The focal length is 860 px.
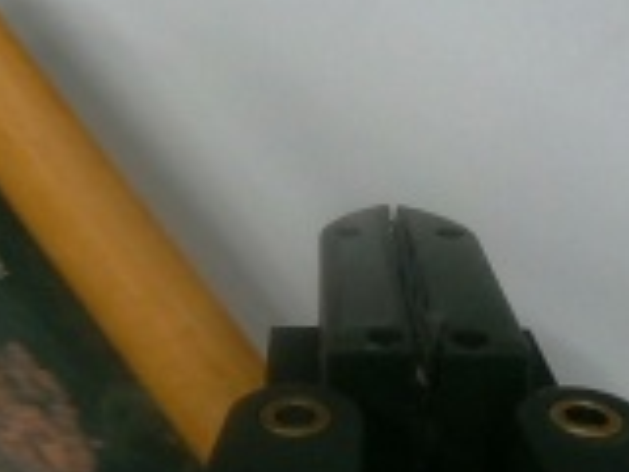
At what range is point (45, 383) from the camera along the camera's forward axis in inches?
4.31

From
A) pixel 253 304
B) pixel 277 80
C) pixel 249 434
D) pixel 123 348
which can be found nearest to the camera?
pixel 249 434

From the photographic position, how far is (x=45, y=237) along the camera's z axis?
11.4cm

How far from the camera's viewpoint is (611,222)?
0.16m

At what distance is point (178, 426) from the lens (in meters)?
0.10

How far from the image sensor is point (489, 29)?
17.8cm

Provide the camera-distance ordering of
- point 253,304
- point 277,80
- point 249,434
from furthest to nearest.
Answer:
point 277,80
point 253,304
point 249,434

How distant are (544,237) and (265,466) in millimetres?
102

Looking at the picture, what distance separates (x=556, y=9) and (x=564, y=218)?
0.05 metres

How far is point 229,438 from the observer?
0.07m

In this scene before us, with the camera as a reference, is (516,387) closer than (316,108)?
Yes

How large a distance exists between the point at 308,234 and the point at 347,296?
6.8cm

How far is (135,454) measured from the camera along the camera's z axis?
0.10 metres

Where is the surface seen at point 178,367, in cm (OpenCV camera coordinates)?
(-1.7, 1.6, 10.5)

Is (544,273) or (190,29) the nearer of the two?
(544,273)

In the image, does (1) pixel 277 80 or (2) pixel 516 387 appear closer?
(2) pixel 516 387

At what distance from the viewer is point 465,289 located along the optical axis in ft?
0.29

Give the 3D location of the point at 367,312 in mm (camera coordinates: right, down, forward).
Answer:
(5, 8, 86)

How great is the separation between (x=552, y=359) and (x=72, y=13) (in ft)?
0.39

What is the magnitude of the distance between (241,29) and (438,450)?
0.12 metres

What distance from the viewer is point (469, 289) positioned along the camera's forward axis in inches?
3.54

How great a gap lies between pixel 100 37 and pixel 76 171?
0.07 m

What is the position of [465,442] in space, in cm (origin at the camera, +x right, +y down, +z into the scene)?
(1.4, 1.9, 7.9)
